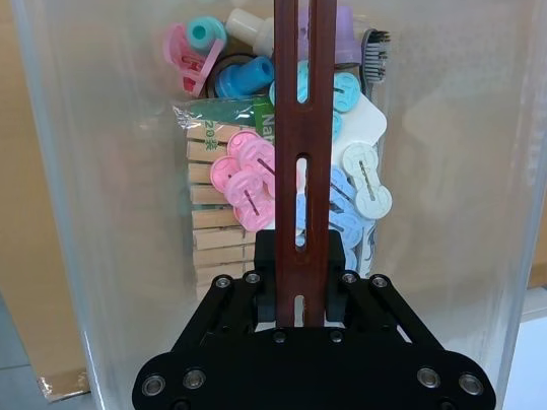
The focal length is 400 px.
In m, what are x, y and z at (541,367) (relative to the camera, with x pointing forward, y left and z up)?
(0.433, -0.292, -0.177)

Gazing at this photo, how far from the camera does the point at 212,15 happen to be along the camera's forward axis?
268 millimetres

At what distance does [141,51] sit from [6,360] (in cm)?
92.1

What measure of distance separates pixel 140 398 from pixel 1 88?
0.856ft

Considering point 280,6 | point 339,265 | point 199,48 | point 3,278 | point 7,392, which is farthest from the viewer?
point 7,392

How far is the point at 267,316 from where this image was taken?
0.156m

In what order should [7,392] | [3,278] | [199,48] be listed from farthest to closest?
[7,392] > [3,278] > [199,48]

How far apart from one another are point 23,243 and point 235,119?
0.195 m

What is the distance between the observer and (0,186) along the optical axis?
0.290 meters

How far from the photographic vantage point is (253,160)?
26.3cm

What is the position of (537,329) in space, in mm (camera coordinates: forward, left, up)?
(414, -274, -129)

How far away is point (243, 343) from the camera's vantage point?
121mm

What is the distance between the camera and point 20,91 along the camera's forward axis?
273 mm

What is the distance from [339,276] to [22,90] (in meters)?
0.258

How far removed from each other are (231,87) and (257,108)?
2.2 cm

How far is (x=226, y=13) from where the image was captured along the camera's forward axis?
27.0 centimetres

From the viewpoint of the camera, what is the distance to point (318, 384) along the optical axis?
0.107 metres

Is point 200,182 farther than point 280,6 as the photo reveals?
Yes

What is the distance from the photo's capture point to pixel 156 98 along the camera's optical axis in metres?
0.285

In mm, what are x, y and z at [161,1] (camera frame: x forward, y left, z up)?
(260, 74, 135)

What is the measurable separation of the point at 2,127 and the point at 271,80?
0.194 m

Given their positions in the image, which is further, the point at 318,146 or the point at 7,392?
the point at 7,392

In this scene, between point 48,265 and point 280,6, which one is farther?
point 48,265
